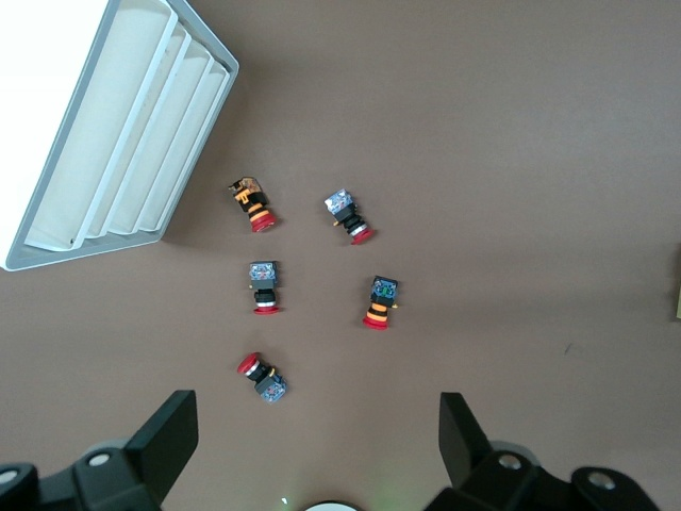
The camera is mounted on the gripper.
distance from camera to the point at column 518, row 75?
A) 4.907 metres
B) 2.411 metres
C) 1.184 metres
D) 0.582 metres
D) 0.582 metres
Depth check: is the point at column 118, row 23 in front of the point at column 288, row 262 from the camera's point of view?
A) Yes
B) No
A) Yes
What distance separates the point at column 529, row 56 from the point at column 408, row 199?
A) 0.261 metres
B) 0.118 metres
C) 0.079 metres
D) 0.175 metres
A) 0.261 metres
